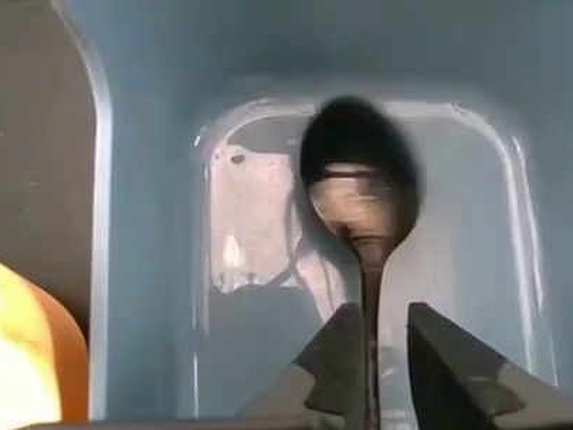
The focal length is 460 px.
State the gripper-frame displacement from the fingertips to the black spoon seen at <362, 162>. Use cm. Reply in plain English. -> To get to the black spoon seen at <362, 162>: 0.3 centimeters left, 3.4 centimeters up and 3.5 centimeters forward.
